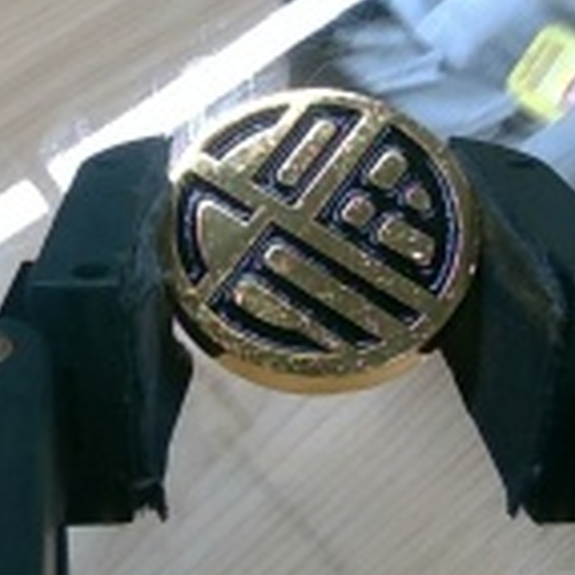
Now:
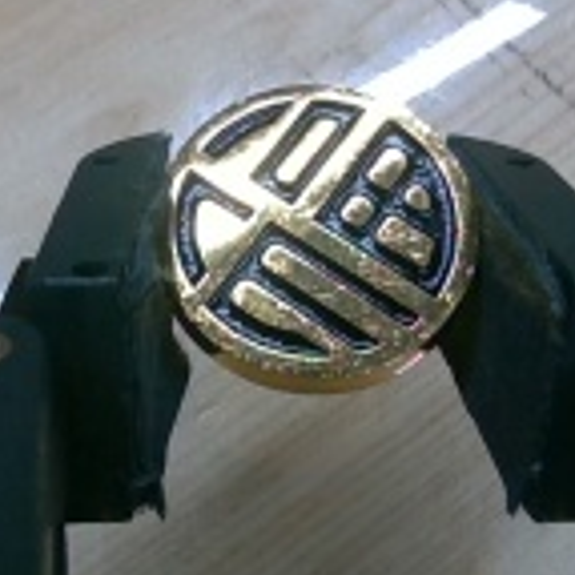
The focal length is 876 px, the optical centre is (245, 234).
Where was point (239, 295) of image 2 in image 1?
moved
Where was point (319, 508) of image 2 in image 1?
out of view
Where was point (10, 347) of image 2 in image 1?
on the gripper
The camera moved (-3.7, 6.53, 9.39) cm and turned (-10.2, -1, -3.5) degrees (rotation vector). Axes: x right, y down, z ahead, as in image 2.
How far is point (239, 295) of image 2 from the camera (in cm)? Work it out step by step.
In image 1: it moved, so can't triangulate
Depth by eye ~ 9.1 cm
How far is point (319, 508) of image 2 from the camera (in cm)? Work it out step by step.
In image 1: out of view, so can't triangulate
Depth by eye ~ 13.1 cm
